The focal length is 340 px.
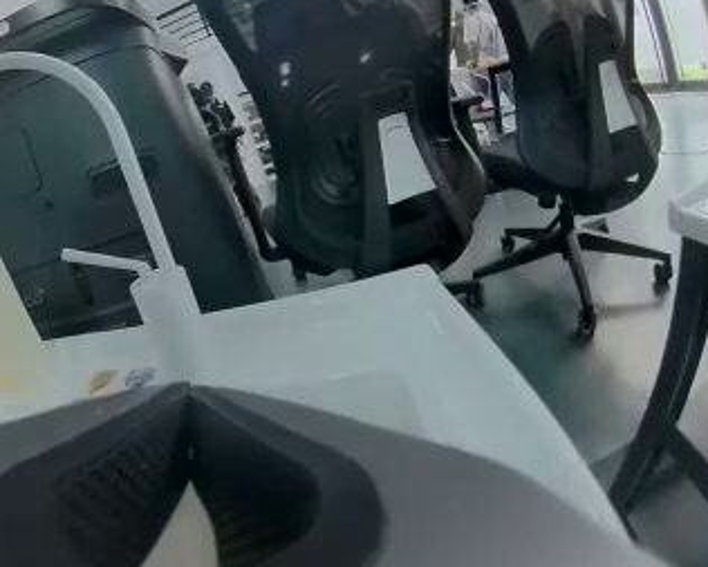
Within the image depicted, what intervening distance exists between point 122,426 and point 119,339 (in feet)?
1.218

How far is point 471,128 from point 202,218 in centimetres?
78.9

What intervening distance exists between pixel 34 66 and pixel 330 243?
0.573 m

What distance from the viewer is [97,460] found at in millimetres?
58

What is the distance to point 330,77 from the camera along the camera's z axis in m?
0.586

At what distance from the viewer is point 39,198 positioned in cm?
37.8

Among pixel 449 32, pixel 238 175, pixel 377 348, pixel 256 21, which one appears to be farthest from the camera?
pixel 238 175

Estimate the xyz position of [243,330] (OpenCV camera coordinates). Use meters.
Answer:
(-0.115, 0.053, 0.355)

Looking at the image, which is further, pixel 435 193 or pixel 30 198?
pixel 435 193

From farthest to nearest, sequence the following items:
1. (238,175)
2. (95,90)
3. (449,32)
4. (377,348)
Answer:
(238,175) → (449,32) → (377,348) → (95,90)

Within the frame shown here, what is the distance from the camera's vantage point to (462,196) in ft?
2.458

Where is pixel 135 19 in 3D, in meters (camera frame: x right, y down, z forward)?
(-0.329, -0.453, 0.380)

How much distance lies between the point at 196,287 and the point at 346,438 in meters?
0.537

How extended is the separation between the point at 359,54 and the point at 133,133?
0.449 m

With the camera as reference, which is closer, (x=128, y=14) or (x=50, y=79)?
(x=50, y=79)

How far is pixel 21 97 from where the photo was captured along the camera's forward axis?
308 millimetres

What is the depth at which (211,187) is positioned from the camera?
54.7cm

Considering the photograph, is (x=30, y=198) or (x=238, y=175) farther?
(x=238, y=175)

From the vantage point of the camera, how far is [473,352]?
0.272m

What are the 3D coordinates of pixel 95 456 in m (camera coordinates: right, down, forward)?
(-0.051, 0.041, 0.057)

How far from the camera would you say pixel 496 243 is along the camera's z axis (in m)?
1.578

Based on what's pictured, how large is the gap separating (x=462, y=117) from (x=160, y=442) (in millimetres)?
1045

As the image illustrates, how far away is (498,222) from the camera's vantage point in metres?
1.722
